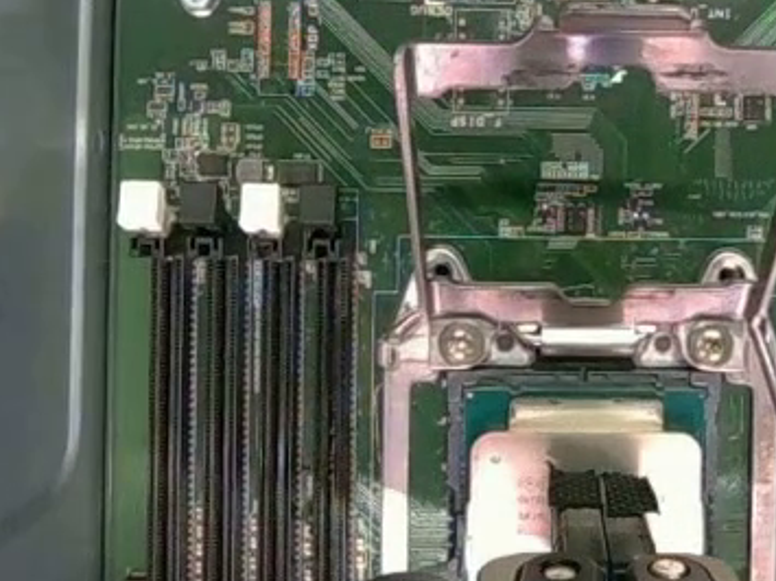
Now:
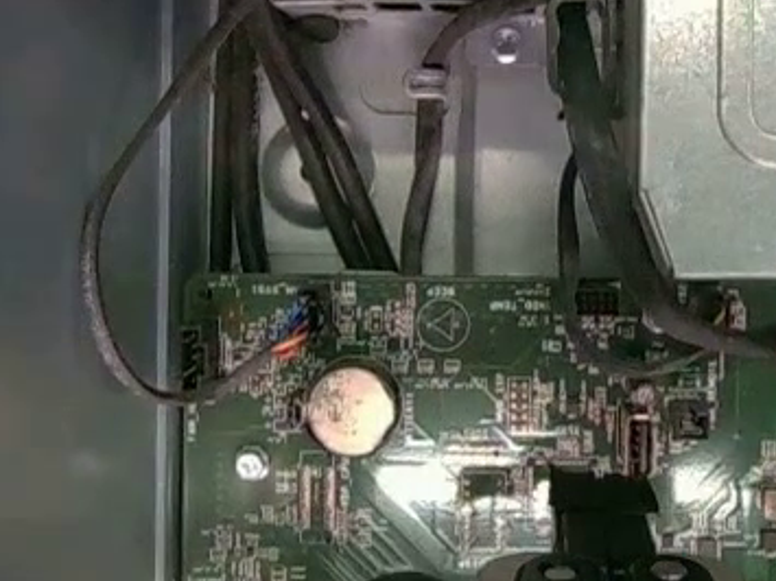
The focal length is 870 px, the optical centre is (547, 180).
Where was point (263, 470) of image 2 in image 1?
[213, 1]
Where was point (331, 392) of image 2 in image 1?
out of view
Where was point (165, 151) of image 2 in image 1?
out of view
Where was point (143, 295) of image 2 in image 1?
out of view
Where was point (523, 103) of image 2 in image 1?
out of view
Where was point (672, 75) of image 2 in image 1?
out of view
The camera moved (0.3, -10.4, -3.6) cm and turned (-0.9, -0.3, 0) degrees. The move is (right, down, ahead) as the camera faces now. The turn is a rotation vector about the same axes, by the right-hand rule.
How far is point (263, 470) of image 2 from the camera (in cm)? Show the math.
Same point in image 1: (213, 1)
Lens distortion: small
With the camera's turn undone = (213, 1) rotated by (0.9, 0.3, 0) degrees = (217, -13)
Parallax in y = -13 - 470 = -483 px
Pixels from centre = -13 - 180 = -193 px
Depth = (focal length * move down - pixels from centre * move ahead) / parallax = (870 * (-10.4) - (-193) * (-3.6)) / (-483) = (-9048 - 694.8) / (-483) = -9742.8 / (-483) = 20.2 cm
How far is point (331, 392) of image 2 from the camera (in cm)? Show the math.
Same point in image 1: out of view, so can't triangulate
Estimated depth: about 19.6 cm
